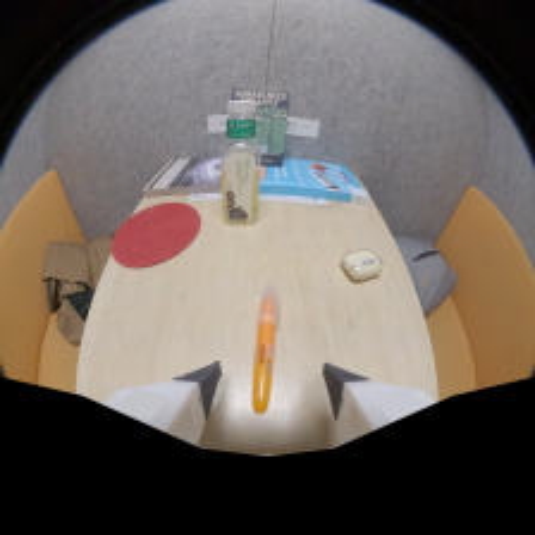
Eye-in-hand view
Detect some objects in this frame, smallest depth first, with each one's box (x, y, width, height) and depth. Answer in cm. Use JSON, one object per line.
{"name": "orange highlighter pen", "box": [253, 287, 26, 126], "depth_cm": 20.4}
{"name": "clear plastic bottle", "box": [222, 100, 41, 125], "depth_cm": 24.6}
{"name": "white earbud case", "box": [342, 251, 40, 31], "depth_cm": 26.4}
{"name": "red round coaster", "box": [112, 203, 89, 65], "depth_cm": 31.3}
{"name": "blue book", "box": [260, 158, 108, 45], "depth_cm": 43.0}
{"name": "grey bag", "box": [394, 236, 65, 79], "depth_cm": 46.0}

